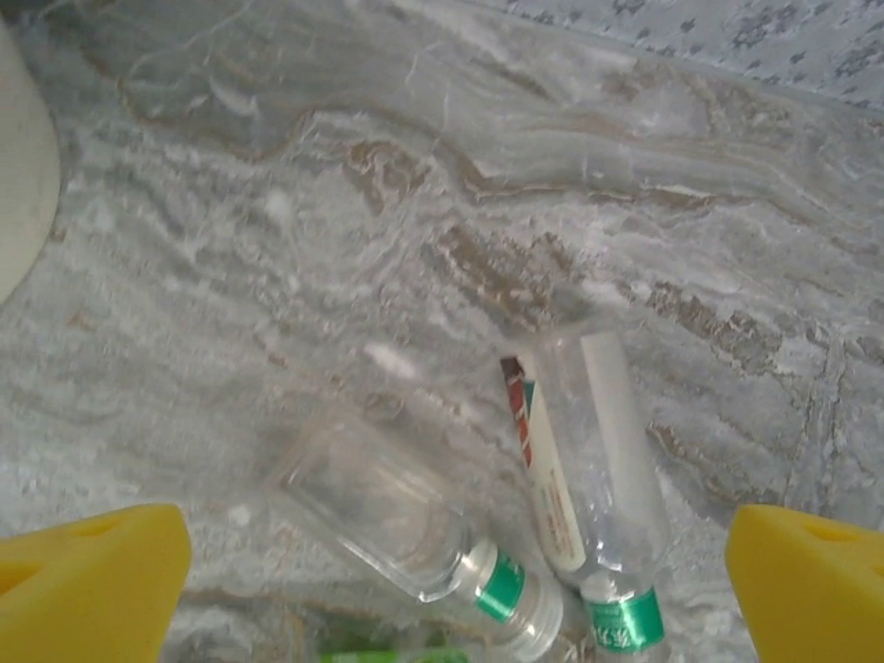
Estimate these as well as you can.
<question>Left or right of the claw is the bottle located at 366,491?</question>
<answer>left</answer>
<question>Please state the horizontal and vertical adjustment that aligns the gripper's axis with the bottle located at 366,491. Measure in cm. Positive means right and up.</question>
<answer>(-4.8, -13.6)</answer>
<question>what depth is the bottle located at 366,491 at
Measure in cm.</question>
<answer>29.8</answer>
